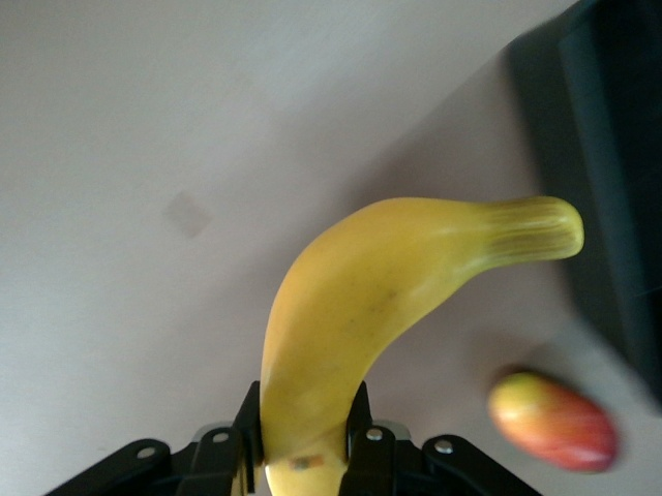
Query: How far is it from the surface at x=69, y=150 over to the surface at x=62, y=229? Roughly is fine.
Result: My estimate is 6 centimeters.
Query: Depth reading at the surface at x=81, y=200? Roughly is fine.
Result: About 29 centimeters from the camera.
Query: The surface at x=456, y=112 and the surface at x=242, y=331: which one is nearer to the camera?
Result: The surface at x=456, y=112 is closest.
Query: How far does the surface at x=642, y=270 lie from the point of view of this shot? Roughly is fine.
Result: It's roughly 31 centimeters from the lens.
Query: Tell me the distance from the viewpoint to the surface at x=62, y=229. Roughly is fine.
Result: Around 30 centimeters.
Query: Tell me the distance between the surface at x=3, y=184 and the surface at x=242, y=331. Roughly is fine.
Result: Approximately 20 centimeters.
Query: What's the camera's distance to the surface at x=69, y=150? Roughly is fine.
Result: That's 28 centimeters.
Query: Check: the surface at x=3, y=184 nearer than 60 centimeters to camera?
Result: yes
